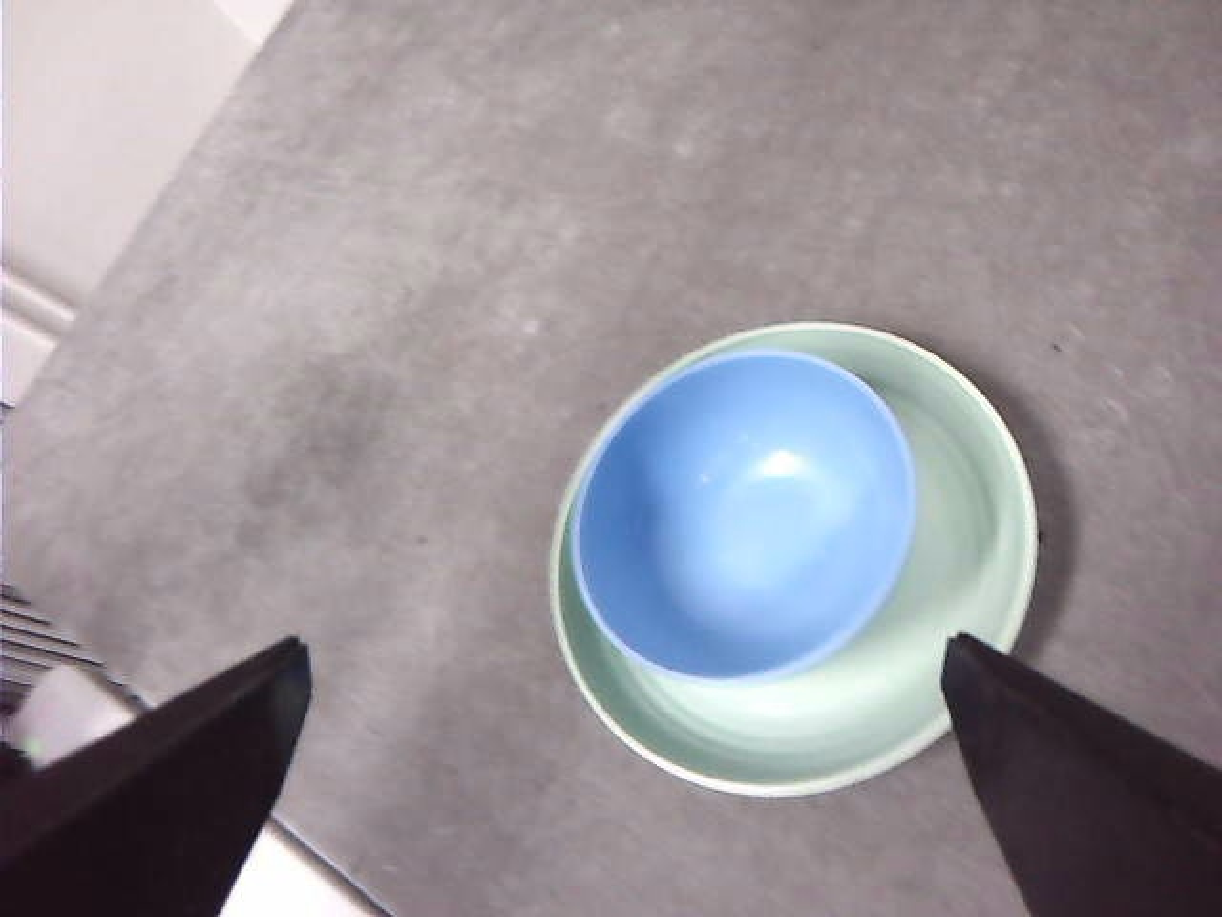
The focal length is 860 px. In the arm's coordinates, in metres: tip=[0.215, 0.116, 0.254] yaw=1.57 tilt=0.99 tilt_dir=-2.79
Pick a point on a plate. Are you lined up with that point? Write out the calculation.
Plate: at (967, 574)
Going straight down, the gripper lands at: (938, 843)
Error right in the image: about 0.028 m
Error up in the image: about 0.093 m
Image right, in the arm's axes = (cos(yaw), sin(yaw)) = (cos(1.57), sin(1.57)) = (0.001, 1.000)
Image up, in the arm's axes = (-sin(yaw), cos(yaw)) = (-1.000, 0.001)
Move = error right * image right + error up * image up = 0.028 * (0.001, 1.000) + 0.093 * (-1.000, 0.001) = (-0.093, 0.028) m
Target = tip + move = (0.215, 0.116) + (-0.093, 0.028) = (0.122, 0.144) m
Length of the move = sqrt((-0.093)^2 + 0.028^2) = 0.097 m
Lined up (within 0.02 m)? 0.097 >= 0.02, so no
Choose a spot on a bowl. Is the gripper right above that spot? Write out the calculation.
Bowl: at (741, 512)
Going straight down, the gripper lands at: (938, 843)
Error right in the image: about -0.059 m
Error up in the image: about 0.135 m
Image right, in the arm's axes = (cos(yaw), sin(yaw)) = (cos(1.57), sin(1.57)) = (0.001, 1.000)
Image up, in the arm's axes = (-sin(yaw), cos(yaw)) = (-1.000, 0.001)
Move = error right * image right + error up * image up = -0.059 * (0.001, 1.000) + 0.135 * (-1.000, 0.001) = (-0.135, -0.059) m
Target = tip + move = (0.215, 0.116) + (-0.135, -0.059) = (0.080, 0.057) m
Length of the move = sqrt((-0.135)^2 + (-0.059)^2) = 0.147 m
Lined up (within 0.02 m)? 0.147 >= 0.02, so no
